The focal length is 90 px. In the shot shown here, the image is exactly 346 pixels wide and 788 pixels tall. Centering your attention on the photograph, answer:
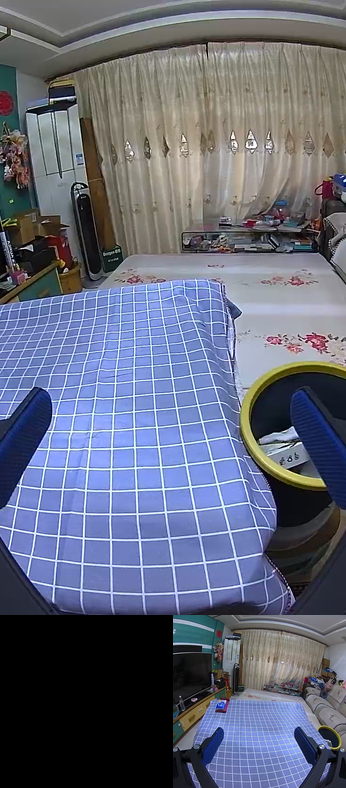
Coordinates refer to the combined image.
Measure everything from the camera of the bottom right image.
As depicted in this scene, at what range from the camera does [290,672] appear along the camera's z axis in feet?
9.08

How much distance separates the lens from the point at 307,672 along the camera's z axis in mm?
2634

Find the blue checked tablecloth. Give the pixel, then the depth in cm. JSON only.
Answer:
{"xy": [256, 718], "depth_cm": 46.1}

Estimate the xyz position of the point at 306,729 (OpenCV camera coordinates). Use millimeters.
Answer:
(254, 152, 406)

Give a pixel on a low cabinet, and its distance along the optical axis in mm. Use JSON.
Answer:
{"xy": [192, 716], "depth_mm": 1101}

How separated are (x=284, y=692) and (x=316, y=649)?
82.02 inches

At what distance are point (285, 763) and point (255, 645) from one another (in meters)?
3.12

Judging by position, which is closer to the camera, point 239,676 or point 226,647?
point 226,647

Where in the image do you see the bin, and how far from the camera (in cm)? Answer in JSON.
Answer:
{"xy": [329, 735], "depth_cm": 47.5}

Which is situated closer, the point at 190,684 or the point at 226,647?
the point at 190,684

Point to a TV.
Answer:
[181,679]

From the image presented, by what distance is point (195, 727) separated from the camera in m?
1.15

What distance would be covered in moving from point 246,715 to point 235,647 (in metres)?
2.53

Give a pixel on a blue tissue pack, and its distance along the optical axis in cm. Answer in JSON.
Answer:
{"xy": [221, 705], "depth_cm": 48.6}

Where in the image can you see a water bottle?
[182, 703]

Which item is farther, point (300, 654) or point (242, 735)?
point (300, 654)

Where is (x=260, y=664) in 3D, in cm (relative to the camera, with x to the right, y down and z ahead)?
(2.2, -125.5, 277.9)

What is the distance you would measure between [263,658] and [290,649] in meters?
1.01

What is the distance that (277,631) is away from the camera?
2173 mm

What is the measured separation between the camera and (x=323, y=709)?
4.385ft

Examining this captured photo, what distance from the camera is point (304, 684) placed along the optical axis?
2.54 meters

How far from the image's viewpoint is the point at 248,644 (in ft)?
8.23

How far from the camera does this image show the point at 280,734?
36.8 cm
